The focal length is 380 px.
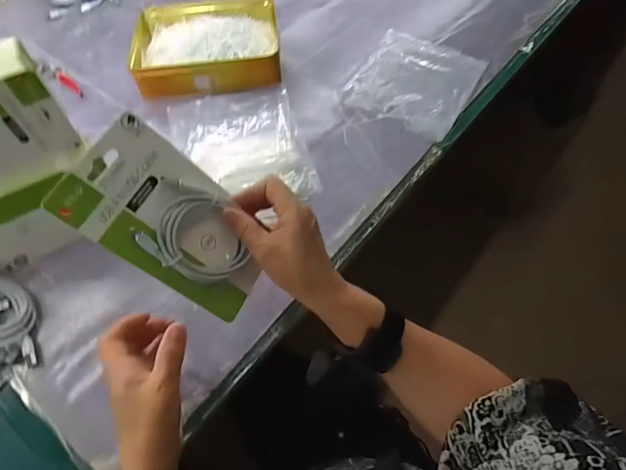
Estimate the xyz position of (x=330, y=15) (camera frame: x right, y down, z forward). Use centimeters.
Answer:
(3.6, -45.3, 79.2)

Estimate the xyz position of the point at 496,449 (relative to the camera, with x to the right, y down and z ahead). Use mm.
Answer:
(149, 174, 312)

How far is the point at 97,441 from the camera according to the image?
1.288 ft

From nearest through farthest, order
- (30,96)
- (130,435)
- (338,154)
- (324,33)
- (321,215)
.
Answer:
(130,435) → (30,96) → (321,215) → (338,154) → (324,33)

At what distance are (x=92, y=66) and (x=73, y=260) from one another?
408 mm

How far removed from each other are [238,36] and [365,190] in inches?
14.71

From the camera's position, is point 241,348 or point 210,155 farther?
point 210,155

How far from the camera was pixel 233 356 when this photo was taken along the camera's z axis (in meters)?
0.434

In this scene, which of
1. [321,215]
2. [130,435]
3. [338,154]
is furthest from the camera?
[338,154]

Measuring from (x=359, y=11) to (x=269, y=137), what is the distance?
0.411 meters

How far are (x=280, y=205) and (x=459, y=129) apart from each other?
1.361 ft

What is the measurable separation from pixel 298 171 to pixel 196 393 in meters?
0.317

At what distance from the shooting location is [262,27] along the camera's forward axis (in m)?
0.699

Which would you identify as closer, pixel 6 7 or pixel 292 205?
pixel 292 205

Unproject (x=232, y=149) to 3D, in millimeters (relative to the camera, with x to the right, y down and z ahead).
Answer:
(-123, -130, 584)

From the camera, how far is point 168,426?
1.056 feet

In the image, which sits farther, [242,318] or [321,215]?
[321,215]

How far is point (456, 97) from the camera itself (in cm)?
65.1

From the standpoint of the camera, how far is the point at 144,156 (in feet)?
1.032

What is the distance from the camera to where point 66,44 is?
743mm

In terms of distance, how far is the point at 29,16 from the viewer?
2.567 feet

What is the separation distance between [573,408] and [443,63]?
0.610 m

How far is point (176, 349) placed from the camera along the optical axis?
336 mm
